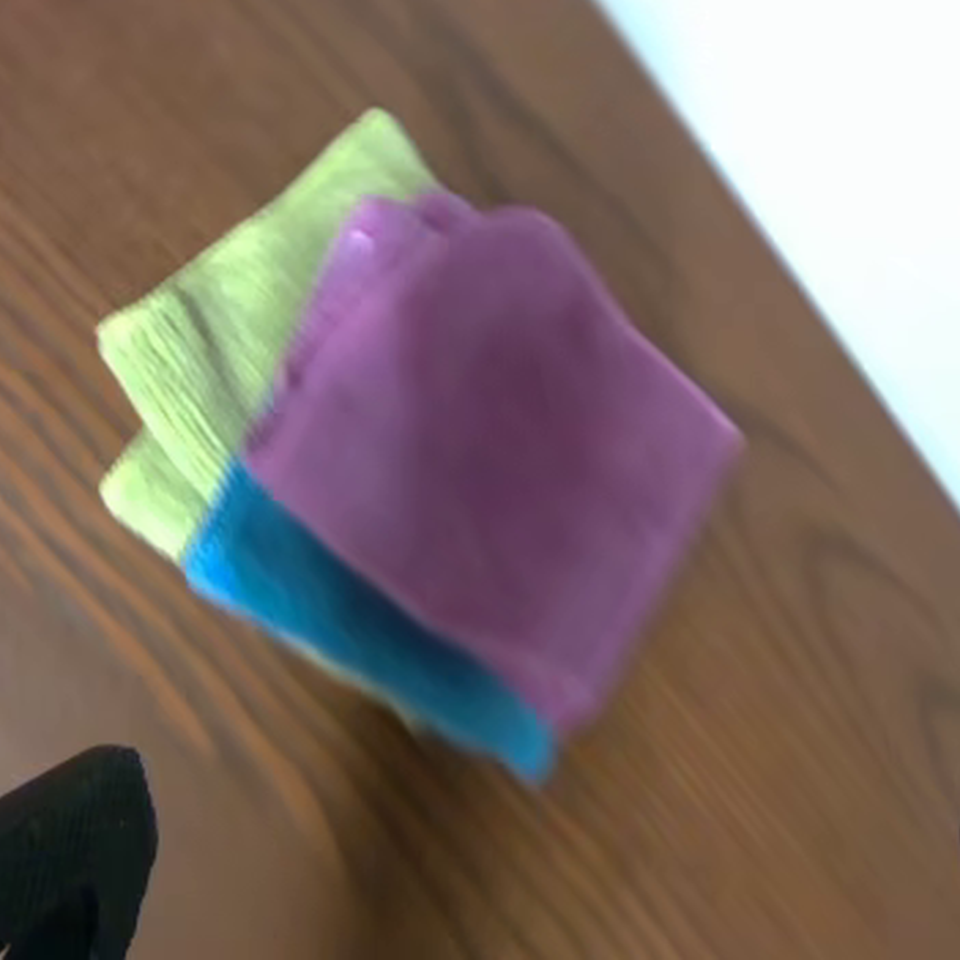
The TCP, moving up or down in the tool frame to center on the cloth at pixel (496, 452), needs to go 4.0 centimetres down.
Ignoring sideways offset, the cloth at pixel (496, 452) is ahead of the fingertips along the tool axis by 16.9 centimetres.
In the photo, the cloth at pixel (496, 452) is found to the left of the gripper.
